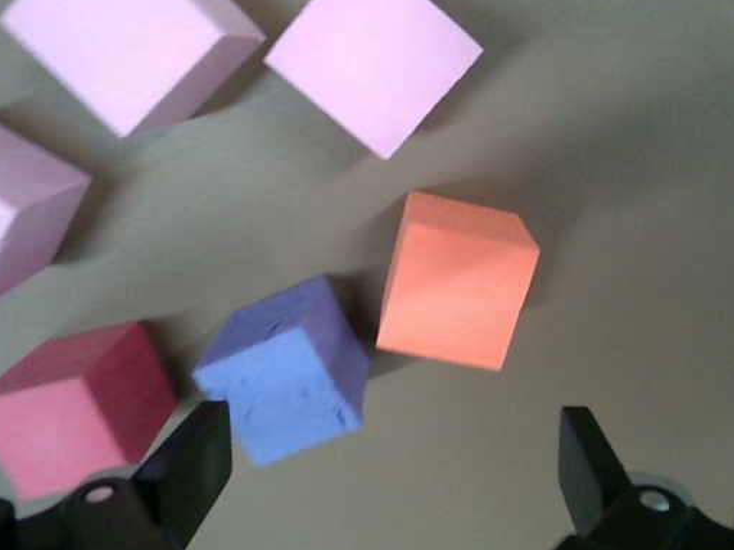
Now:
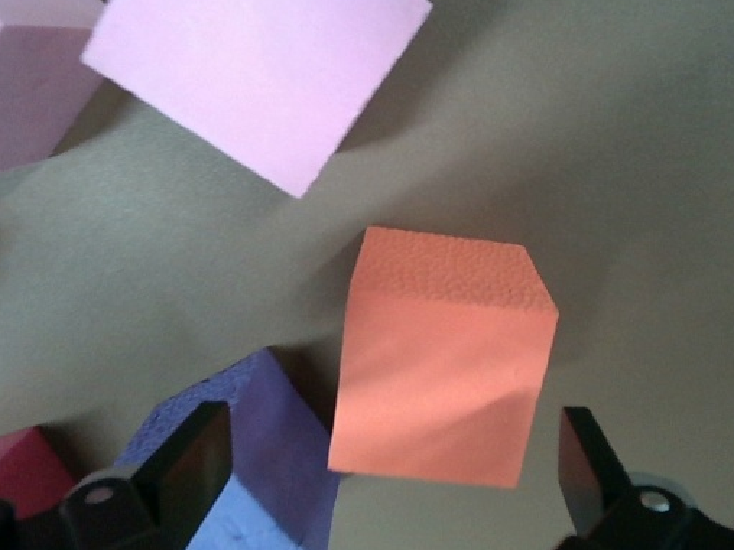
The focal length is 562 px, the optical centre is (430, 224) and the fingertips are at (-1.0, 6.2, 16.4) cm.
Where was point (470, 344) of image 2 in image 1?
[480, 268]
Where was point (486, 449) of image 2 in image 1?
[483, 342]
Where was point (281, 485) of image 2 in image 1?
[336, 362]
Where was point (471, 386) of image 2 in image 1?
[479, 296]
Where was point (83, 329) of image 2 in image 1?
[187, 248]
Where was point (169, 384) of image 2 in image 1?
[247, 296]
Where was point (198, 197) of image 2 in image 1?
[290, 158]
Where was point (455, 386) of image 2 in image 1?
[468, 295]
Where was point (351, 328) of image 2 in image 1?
[406, 249]
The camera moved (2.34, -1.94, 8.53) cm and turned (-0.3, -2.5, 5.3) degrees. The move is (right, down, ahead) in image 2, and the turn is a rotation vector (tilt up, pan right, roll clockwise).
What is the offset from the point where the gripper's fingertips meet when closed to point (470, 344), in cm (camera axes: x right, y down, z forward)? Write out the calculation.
Match in image 1: (480, 268)
Lens distortion: small
With the camera's turn undone = (480, 268) rotated by (0.3, 2.5, -5.3) degrees = (509, 259)
Disparity in y = 259 - 344 = -85 px
Pixels from centre = 259 - 224 = 35 px
Depth = (focal length · move down - pixels from centre · move ahead) / disparity = (562 · (-1.94) - 35 · 8.53) / (-85) = (-1090.28 - 298.55) / (-85) = -1388.83 / (-85) = 16.3 cm
Right of the camera = (x - centre x) · depth / focal length = (470 - 430) · 16.3 / 562 = 1.2 cm
Down from the camera = (y - centre y) · depth / focal length = (344 - 224) · 16.3 / 562 = 3.5 cm
From the fingertips = (right, down, depth) - fingertips = (1.2, 3.5, 16.3) - (-1.0, 6.2, 16.4) = (2.2, -2.7, -0.1) cm
Between the fingers? no
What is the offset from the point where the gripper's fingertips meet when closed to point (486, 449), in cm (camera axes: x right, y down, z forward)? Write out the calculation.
Match in image 1: (483, 342)
Lens distortion: small
With the camera's turn undone = (483, 342) rotated by (0.3, 2.5, -5.3) degrees = (518, 333)
Disparity in y = 333 - 449 = -116 px
Pixels from centre = 333 - 224 = 109 px
Depth = (focal length · move down - pixels from centre · move ahead) / disparity = (562 · (-1.94) - 109 · 8.53) / (-116) = (-1090.28 - 929.77) / (-116) = -2020.05 / (-116) = 17.4 cm
Right of the camera = (x - centre x) · depth / focal length = (486 - 430) · 17.4 / 562 = 1.7 cm
Down from the camera = (y - centre y) · depth / focal length = (449 - 224) · 17.4 / 562 = 7.0 cm
From the fingertips = (right, down, depth) - fingertips = (1.7, 7.0, 17.4) - (-1.0, 6.2, 16.4) = (2.7, 0.8, 1.0) cm
Between the fingers? maybe
